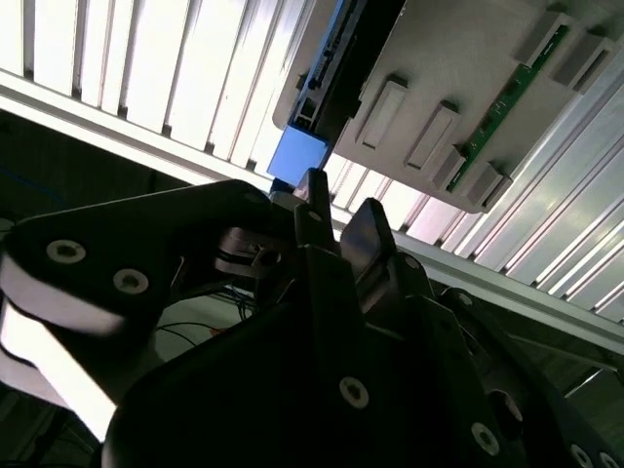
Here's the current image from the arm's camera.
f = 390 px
<question>What depth would a depth sensor at the camera report for the point at (135, 171)?</question>
<answer>124.8 cm</answer>
<question>I'd like to know which is nearer the camera: the point at (32, 203) or the point at (492, 440).</question>
<answer>The point at (492, 440)</answer>
<question>What's the range from the camera to the point at (125, 38)?</question>
<answer>29.9 cm</answer>
<question>From the camera's point of view, is the point at (413, 127) more than 40 cm away?</question>
<answer>Nope</answer>
<question>Work out how far the point at (180, 194) is from the camera's viewpoint.</question>
<answer>9.8 cm</answer>
<question>How far is it from the point at (125, 38) over to the point at (413, 127)?</question>
<answer>23.9 cm</answer>
<question>Please report the distance between the lens and the point at (322, 58).</question>
<answer>15.9 cm</answer>
